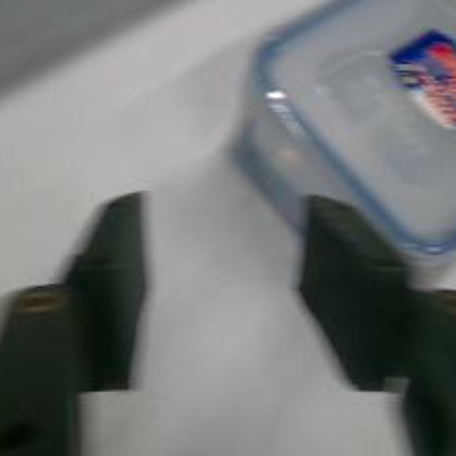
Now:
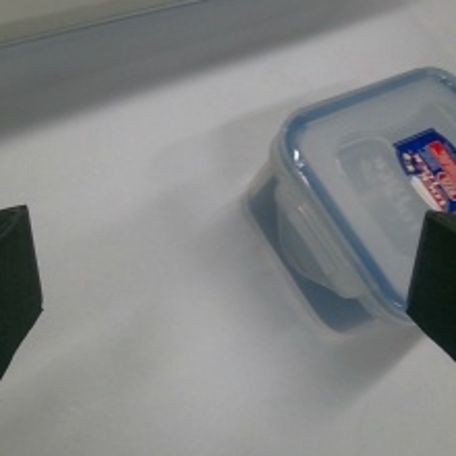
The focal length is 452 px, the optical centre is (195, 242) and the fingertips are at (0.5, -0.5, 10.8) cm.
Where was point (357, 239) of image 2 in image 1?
[358, 176]
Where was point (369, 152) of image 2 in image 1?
[360, 69]
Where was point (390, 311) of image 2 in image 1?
[404, 254]
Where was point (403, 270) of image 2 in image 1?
[415, 204]
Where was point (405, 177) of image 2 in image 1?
[403, 92]
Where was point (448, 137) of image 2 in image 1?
[454, 36]
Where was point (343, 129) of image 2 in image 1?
[324, 48]
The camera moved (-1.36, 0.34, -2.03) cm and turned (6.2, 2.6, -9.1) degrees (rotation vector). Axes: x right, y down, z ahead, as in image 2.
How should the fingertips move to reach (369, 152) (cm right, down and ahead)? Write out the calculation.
Match in image 1: (360, 69)
Lens distortion: small
Without the rotation = (360, 69) rotated by (-6.2, -2.6, 9.1) degrees = (353, 150)
Shift in x = 353 − 369 = -16 px
Pixels from centre = 353 − 195 = 158 px
Depth = (focal length × move right − pixels from centre × move ahead) ÷ shift = (452 × (-1.36) − 158 × (-2.03)) ÷ (-16) = (-614.72 − (-320.74)) ÷ (-16) = -293.98 ÷ (-16) = 18.4 cm
Right of the camera = (x − centre x) × depth ÷ focal length = (369 − 195) × 18.4 ÷ 452 = 7.1 cm
Down from the camera = (y − centre y) × depth ÷ focal length = (152 − 242) × 18.4 ÷ 452 = -3.7 cm
Offset = (right, down, depth) − fingertips = (7.1, -3.7, 18.4) − (0.5, -0.5, 10.8) = (6.6, -3.2, 7.6) cm
Between the fingers? no
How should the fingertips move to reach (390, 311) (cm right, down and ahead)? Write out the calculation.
Match in image 1: (404, 254)
Lens distortion: small
Without the rotation = (404, 254) rotated by (-6.2, -2.6, 9.1) degrees = (374, 334)
Shift in y = 334 − 311 = 23 px
Pixels from centre = 334 − 242 = 92 px
Depth = (focal length × move down − pixels from centre × move ahead) ÷ shift = (452 × 0.34 − 92 × (-2.03)) ÷ 23 = (153.68 − (-186.76)) ÷ 23 = 340.44 ÷ 23 = 14.8 cm
Right of the camera = (x − centre x) × depth ÷ focal length = (390 − 195) × 14.8 ÷ 452 = 6.4 cm
Down from the camera = (y − centre y) × depth ÷ focal length = (311 − 242) × 14.8 ÷ 452 = 2.3 cm
Offset = (right, down, depth) − fingertips = (6.4, 2.3, 14.8) − (0.5, -0.5, 10.8) = (5.9, 2.8, 4.0) cm
Between the fingers? no
